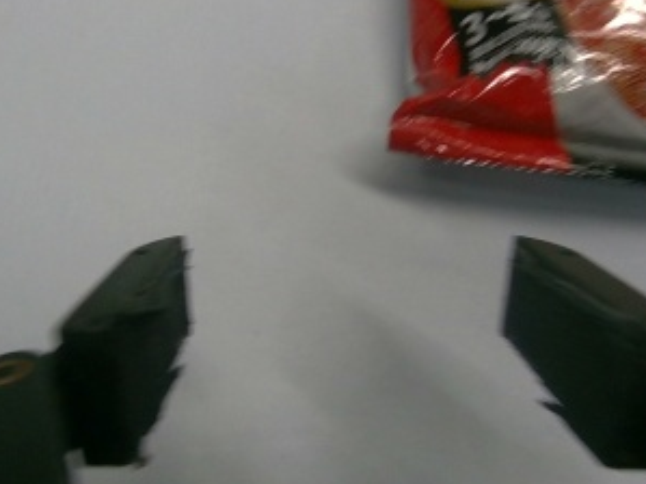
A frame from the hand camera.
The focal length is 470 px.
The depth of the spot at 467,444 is 135mm.
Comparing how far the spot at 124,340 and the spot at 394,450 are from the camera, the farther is the spot at 394,450.
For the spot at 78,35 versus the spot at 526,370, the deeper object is the spot at 78,35.
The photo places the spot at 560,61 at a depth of 143mm.
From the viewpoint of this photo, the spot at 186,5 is 196mm away.
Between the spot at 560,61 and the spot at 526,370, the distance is 94mm.
